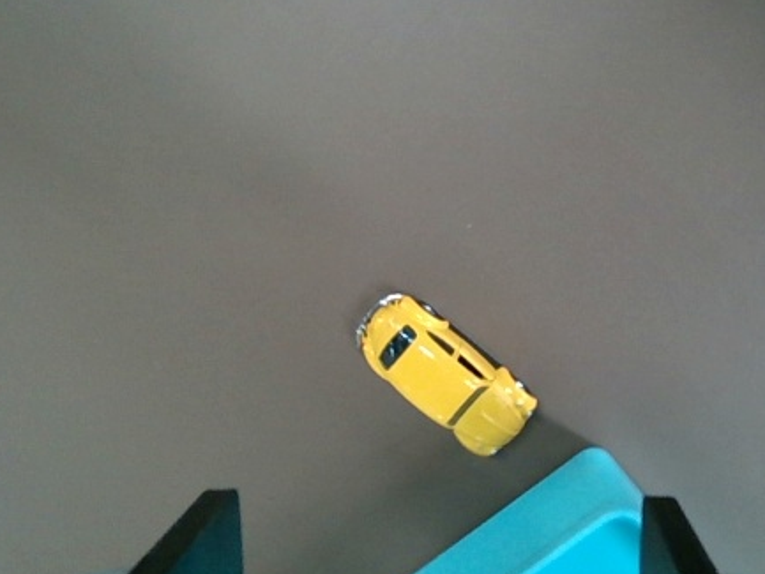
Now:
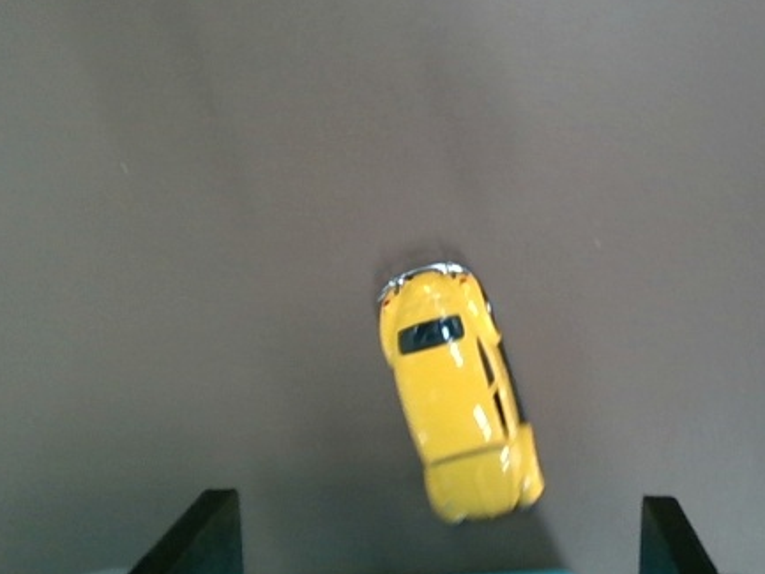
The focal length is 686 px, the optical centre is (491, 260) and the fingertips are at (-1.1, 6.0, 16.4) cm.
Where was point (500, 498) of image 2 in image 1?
[509, 420]
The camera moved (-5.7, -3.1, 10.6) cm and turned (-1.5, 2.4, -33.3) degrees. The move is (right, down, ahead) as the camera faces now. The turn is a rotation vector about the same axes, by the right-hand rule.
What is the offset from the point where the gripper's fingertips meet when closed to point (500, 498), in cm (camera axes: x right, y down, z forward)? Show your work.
Match in image 1: (509, 420)
Lens distortion: small
With the camera's turn undone = (509, 420) rotated by (1.5, -2.4, 33.3) degrees = (396, 378)
Shift in y = 378 − 498 = -120 px
Pixels from centre = 378 − 260 = 118 px
Depth = (focal length × move down − pixels from centre × move ahead) ÷ shift = (686 × (-3.1) − 118 × 10.6) ÷ (-120) = (-2126.6 − 1250.8) ÷ (-120) = -3377.4 ÷ (-120) = 28.1 cm
Right of the camera = (x − centre x) × depth ÷ focal length = (500 − 491) × 28.1 ÷ 686 = 0.4 cm
Down from the camera = (y − centre y) × depth ÷ focal length = (498 − 260) × 28.1 ÷ 686 = 9.7 cm
From the fingertips = (right, down, depth) − fingertips = (0.4, 9.7, 28.1) − (-1.1, 6.0, 16.4) = (1.5, 3.7, 11.7) cm
Is that point where the fingertips would close? no
